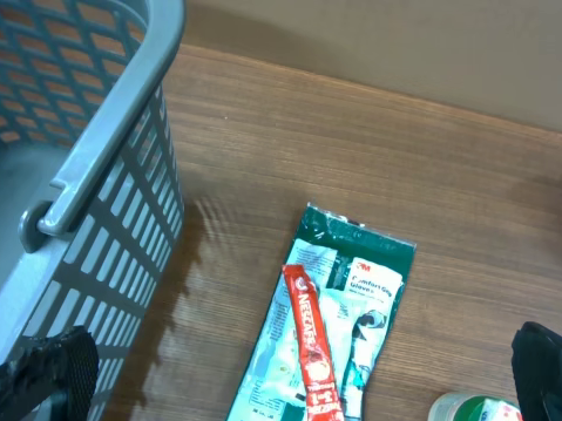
Q1. Right or left: which way to slide the gripper toward the grey plastic lattice basket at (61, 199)?
A1. Left

Q2. In the wrist cam, what up/down offset separates the end effector's pointing axis from the grey plastic lattice basket?
A2. Up by 0.8 cm

Q3. How far does the hand have to reach forward to get level with the grey plastic lattice basket?
A3. 7.2 cm

